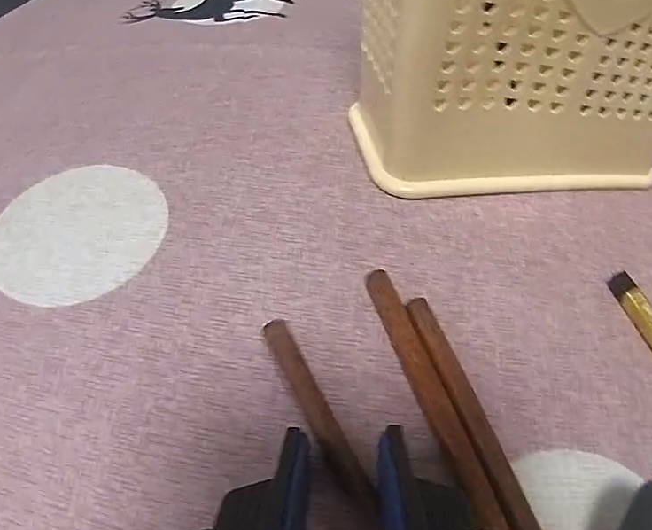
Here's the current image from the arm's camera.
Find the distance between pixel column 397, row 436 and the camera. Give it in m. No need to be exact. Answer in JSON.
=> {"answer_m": 0.11}
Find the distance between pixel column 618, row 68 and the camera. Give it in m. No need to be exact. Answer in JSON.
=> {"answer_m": 0.16}
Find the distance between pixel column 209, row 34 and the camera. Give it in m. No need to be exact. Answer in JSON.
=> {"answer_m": 0.28}
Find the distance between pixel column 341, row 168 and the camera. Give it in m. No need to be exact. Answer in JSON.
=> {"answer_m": 0.20}
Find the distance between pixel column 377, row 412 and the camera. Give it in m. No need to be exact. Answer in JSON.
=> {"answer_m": 0.14}
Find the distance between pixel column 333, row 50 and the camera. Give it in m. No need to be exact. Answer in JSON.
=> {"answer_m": 0.27}
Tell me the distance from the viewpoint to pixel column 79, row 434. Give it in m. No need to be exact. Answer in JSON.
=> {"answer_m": 0.13}
